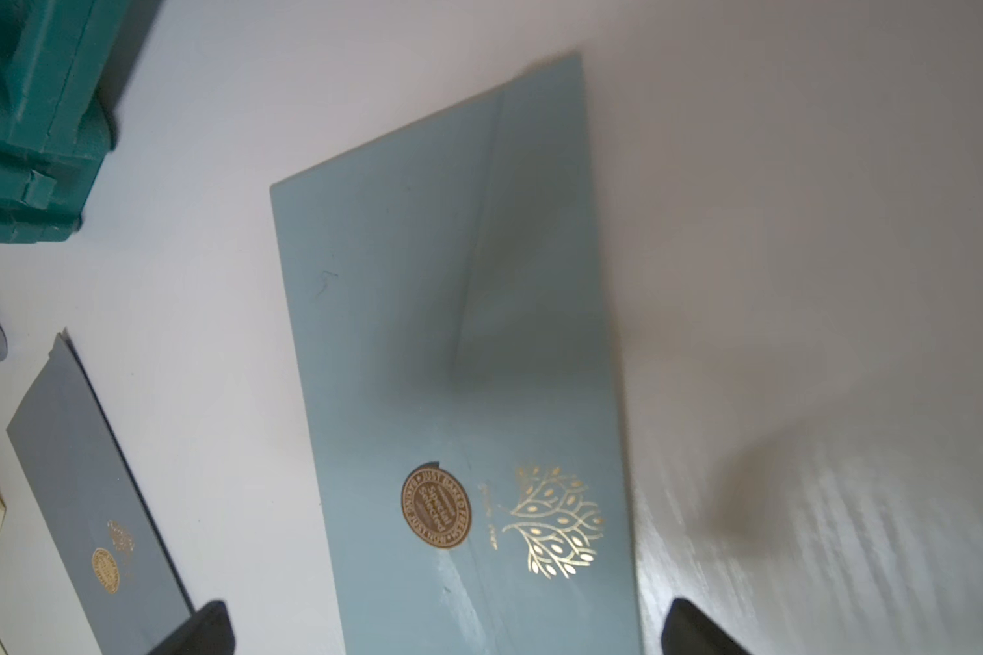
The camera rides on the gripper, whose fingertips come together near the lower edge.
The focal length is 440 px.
Which is closer to the gripper's fingertips, the grey envelope near x=134, y=601 or the round gold seal near x=433, y=495?
Answer: Looks like the round gold seal.
